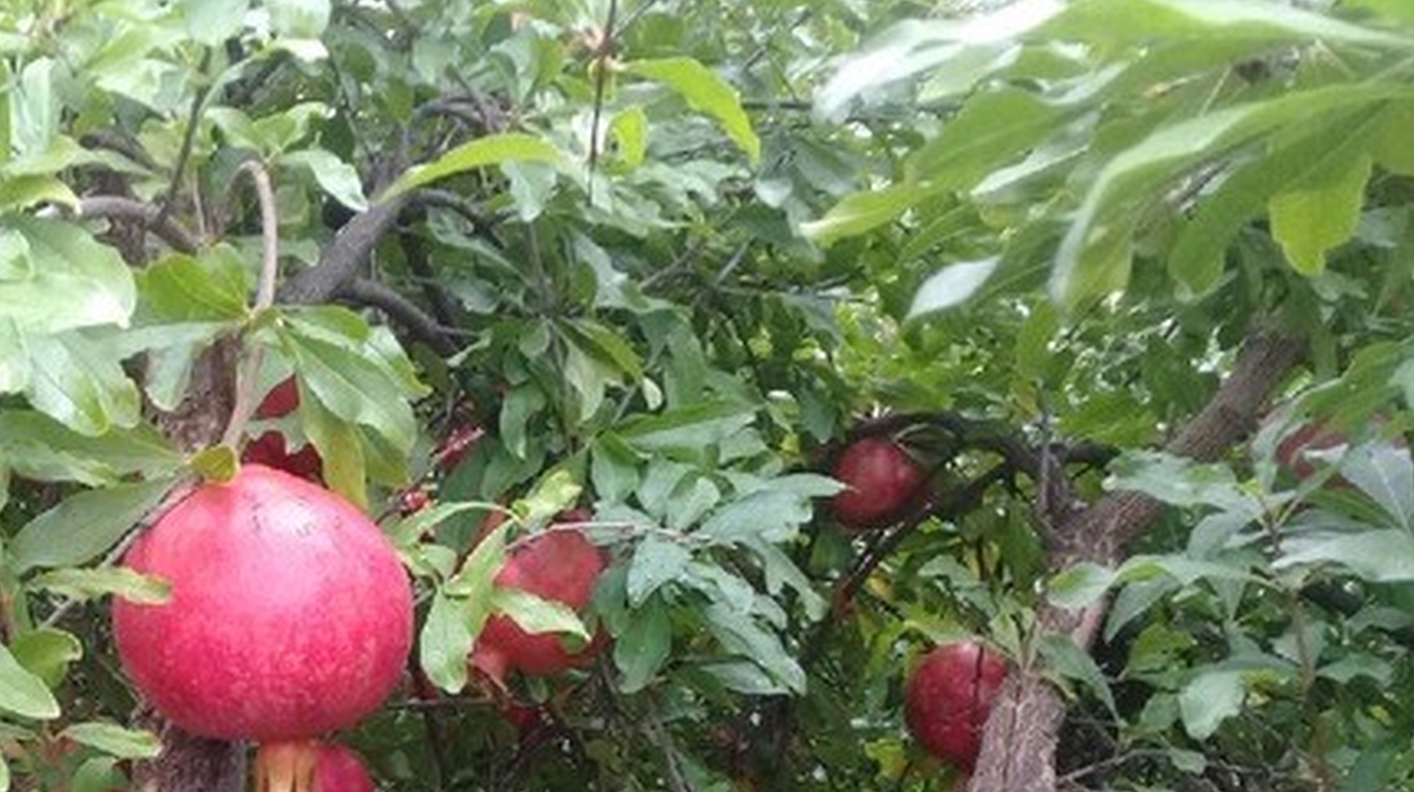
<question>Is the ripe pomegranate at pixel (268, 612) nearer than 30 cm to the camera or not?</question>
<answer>No</answer>
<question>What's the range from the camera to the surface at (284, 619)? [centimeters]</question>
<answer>Approx. 82.3 cm</answer>
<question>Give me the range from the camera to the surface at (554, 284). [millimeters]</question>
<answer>Approx. 1075 mm</answer>
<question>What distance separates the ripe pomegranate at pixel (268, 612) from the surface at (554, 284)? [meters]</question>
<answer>Approx. 0.315 m</answer>
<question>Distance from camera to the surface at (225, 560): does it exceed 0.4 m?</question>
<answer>Yes</answer>
